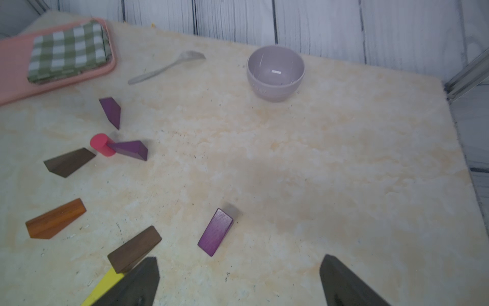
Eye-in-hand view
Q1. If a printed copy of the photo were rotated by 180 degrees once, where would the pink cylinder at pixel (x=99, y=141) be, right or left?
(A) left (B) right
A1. (B)

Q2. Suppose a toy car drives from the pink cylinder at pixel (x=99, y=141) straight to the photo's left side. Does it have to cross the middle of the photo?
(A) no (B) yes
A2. (A)

